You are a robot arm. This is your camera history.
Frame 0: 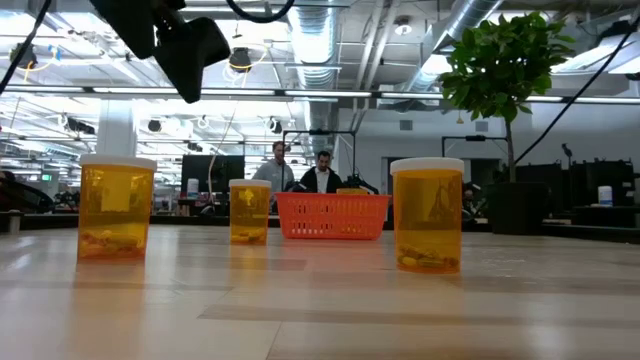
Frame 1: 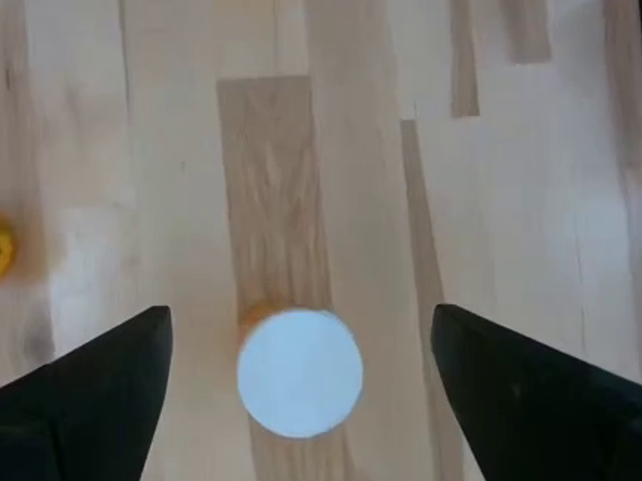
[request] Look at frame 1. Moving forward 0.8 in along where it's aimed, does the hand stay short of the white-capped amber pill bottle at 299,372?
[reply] Yes.
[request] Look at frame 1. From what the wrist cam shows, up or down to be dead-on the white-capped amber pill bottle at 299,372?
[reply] Down.
